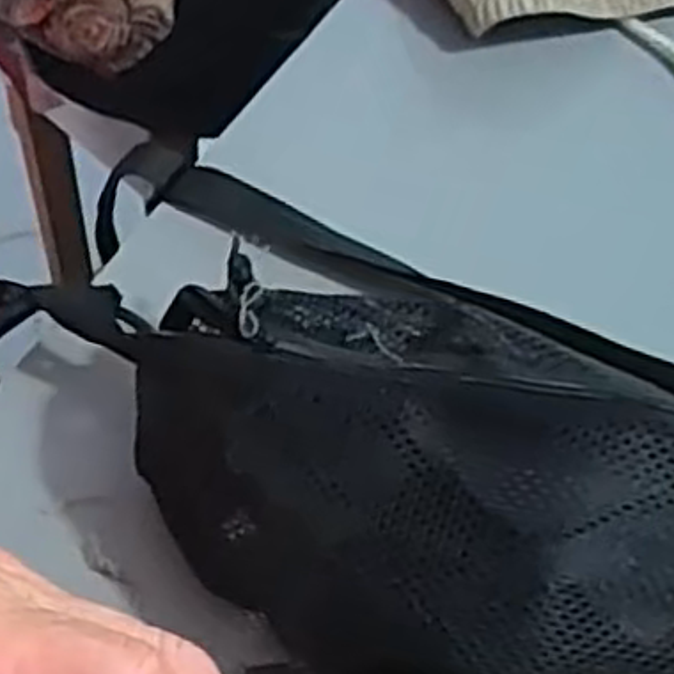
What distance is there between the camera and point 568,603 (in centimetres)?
36.0

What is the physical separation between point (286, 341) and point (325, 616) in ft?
0.319

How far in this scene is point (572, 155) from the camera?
596mm

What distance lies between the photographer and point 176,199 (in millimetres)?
533

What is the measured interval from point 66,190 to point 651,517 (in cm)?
77.0

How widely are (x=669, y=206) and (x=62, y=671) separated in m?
0.465

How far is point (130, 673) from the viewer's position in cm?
17.4

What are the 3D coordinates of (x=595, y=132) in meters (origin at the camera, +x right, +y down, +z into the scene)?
(0.123, -0.097, 0.590)

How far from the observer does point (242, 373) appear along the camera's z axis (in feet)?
1.277

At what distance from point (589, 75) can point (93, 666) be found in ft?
1.586

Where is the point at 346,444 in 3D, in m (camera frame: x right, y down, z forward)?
(0.003, 0.036, 0.373)

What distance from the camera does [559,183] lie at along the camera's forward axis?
0.601m

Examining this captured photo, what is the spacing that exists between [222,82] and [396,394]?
1.408 feet

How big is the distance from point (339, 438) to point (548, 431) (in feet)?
0.218

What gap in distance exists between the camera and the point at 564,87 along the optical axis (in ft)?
1.954

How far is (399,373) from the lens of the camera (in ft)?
1.258

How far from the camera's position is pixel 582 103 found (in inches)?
23.35

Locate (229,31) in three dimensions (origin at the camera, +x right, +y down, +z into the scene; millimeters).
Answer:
(-71, -191, 740)
